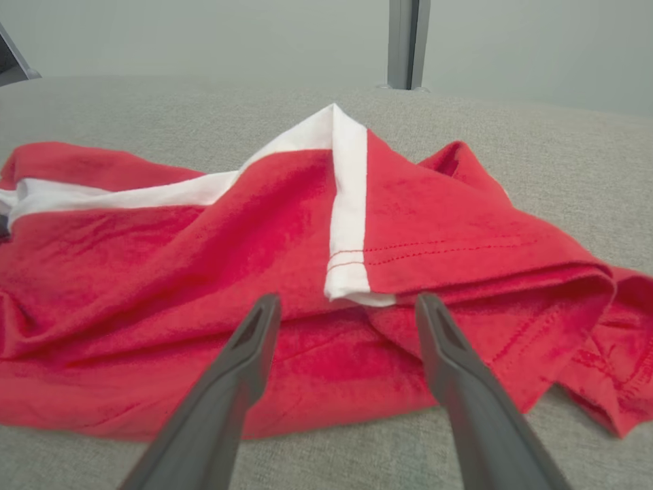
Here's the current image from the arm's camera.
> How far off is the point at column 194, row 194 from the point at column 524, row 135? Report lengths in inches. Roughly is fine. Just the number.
10
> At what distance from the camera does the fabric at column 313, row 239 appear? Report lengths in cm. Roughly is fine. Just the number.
14
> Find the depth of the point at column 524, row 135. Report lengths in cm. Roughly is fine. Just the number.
26
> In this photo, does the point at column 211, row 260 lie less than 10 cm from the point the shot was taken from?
no
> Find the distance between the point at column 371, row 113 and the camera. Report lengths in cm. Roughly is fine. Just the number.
30
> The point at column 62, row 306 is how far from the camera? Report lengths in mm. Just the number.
148
